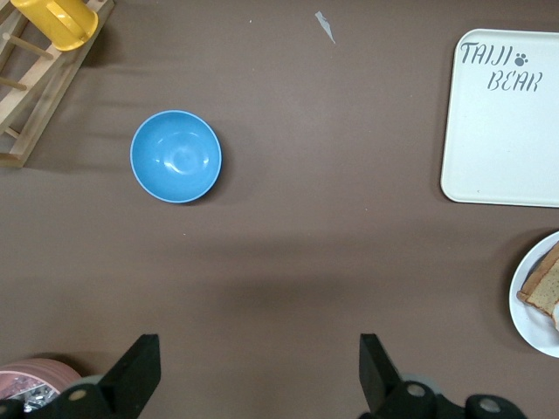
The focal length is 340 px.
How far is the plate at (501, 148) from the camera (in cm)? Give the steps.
Actual span ≈ 26.5 cm
Edge pixels: (499, 203), (508, 30)
Span in pixels = √((508 − 499)² + (203 − 30)²) = 173 px
Depth = focal length × actual span / span in pixels = 340 × 26.5 / 173 = 52.1 cm
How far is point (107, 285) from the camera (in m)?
0.56
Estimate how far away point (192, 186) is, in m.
0.53
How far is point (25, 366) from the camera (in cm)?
52.7
